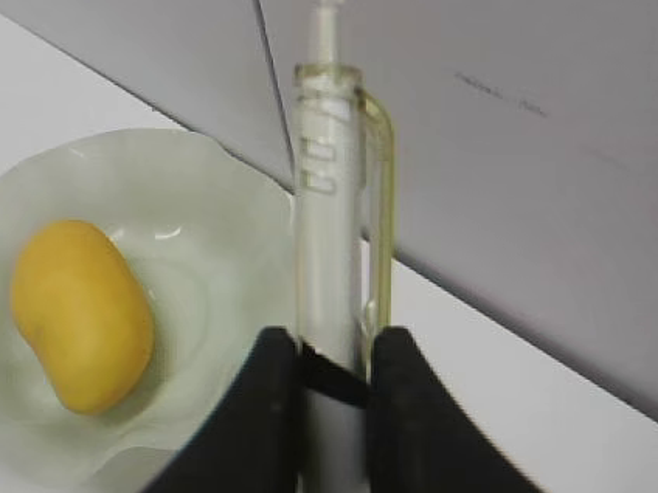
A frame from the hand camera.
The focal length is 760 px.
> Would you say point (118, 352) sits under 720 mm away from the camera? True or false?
true
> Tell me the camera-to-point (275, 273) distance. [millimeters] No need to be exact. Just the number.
431
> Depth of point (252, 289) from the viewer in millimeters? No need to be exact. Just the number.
450
